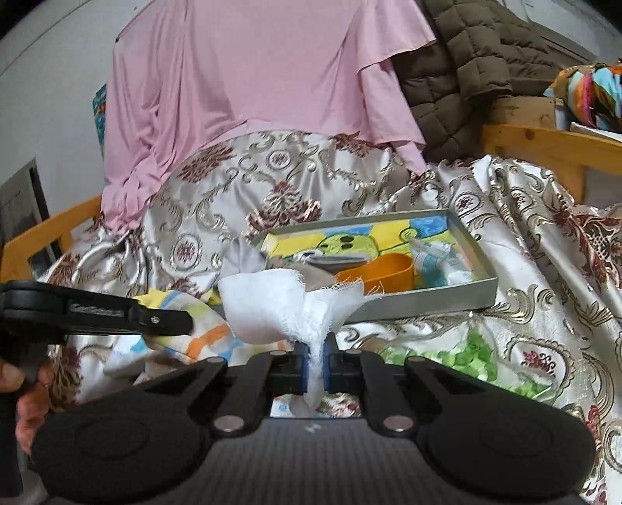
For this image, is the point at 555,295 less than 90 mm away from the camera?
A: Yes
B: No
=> B
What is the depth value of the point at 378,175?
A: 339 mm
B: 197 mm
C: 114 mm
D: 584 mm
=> D
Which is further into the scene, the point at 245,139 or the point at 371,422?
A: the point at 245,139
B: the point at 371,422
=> A
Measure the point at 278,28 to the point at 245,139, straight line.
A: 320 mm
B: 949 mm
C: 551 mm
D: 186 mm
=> C
